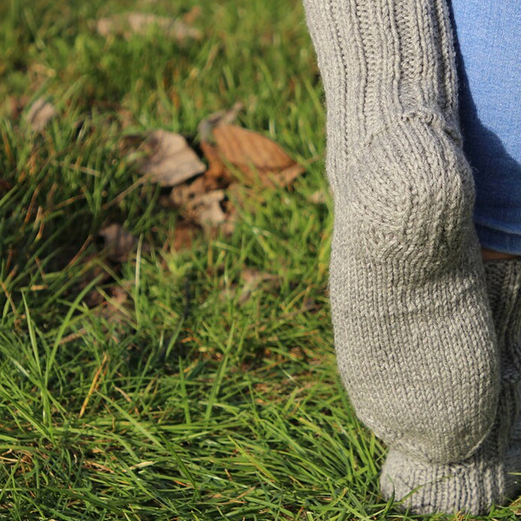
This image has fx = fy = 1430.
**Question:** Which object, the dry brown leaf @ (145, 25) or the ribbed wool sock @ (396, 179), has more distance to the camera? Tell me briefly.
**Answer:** The dry brown leaf sits farther back.

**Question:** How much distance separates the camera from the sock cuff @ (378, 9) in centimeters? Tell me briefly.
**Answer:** 82.3 centimeters from the camera.

